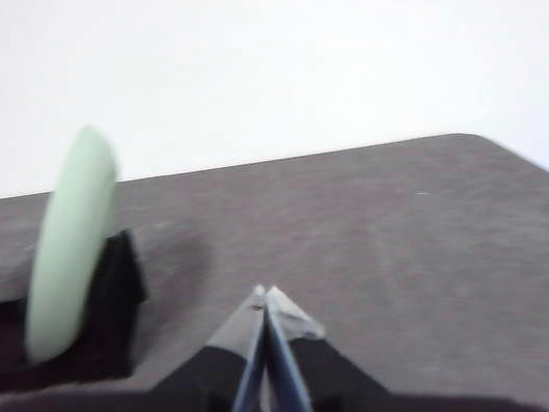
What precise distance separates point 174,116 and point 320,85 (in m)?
0.243

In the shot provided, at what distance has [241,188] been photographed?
0.710 metres

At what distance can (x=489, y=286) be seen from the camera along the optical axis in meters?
0.439

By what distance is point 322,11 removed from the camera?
72.9cm

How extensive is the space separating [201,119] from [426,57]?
38.0 cm

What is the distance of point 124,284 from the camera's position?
409 mm

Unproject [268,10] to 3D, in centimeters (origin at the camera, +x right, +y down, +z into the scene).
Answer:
(-1.0, -29.7, 71.9)

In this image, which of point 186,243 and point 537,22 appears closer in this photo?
point 186,243

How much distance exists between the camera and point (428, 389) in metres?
0.341

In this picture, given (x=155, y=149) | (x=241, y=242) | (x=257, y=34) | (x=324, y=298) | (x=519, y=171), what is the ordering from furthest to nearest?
1. (x=155, y=149)
2. (x=257, y=34)
3. (x=519, y=171)
4. (x=241, y=242)
5. (x=324, y=298)

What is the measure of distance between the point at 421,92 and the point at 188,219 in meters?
0.453

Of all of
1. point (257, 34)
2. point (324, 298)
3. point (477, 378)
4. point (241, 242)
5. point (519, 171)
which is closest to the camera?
point (477, 378)

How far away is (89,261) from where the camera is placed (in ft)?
1.088

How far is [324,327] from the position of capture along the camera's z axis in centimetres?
41.0

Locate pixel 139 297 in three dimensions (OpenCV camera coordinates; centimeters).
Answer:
(-13.5, 9.2, 46.7)

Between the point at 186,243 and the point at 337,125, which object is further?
the point at 337,125

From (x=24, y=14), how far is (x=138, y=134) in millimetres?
231

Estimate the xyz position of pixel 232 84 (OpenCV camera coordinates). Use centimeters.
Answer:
(-6.7, -19.6, 75.5)

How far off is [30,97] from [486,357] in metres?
0.712

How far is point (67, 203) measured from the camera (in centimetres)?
30.6

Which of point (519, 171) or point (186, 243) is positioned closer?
point (186, 243)

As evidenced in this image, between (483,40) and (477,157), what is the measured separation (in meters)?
0.201

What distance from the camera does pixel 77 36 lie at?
0.701 metres
